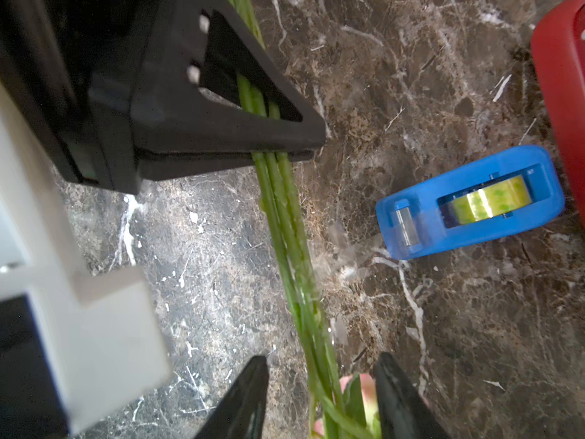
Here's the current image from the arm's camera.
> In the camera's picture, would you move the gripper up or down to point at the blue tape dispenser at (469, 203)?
Up
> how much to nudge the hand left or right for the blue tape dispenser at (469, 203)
10 centimeters right
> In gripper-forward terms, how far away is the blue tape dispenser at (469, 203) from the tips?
10 centimeters
